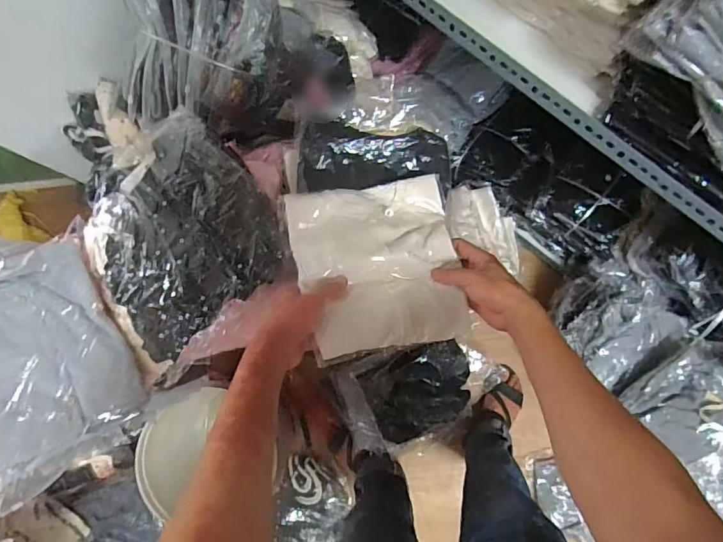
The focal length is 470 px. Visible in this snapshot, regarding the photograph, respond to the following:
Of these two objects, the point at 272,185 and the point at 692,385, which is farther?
the point at 692,385

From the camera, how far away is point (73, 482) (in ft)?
3.542

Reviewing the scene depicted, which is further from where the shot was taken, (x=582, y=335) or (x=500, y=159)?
(x=500, y=159)

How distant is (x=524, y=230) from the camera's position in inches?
48.72

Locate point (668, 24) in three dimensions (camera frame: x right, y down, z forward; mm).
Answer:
(297, -239, 443)

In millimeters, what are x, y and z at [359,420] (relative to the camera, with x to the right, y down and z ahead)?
(-4, 367, 1141)

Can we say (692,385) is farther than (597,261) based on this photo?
No

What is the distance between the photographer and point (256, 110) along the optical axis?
0.785 m

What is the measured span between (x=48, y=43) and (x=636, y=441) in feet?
3.281

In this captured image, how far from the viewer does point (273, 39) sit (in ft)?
2.381

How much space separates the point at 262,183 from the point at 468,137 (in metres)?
0.653

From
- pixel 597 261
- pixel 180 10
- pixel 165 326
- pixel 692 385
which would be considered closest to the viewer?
pixel 165 326

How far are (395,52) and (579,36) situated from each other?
2.223 feet

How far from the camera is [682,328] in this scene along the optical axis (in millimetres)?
993

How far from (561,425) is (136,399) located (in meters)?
0.518

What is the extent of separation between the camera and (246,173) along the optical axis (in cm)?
63.8

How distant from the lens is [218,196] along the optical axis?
62.1 centimetres

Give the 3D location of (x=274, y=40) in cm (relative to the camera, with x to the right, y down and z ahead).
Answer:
(-13.5, -35.8, 72.9)

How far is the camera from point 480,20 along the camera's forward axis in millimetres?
696

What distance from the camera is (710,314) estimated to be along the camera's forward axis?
0.895m

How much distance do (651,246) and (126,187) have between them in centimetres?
92.6

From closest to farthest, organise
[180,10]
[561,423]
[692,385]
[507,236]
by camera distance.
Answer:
[561,423], [180,10], [692,385], [507,236]

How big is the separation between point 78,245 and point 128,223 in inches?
3.72
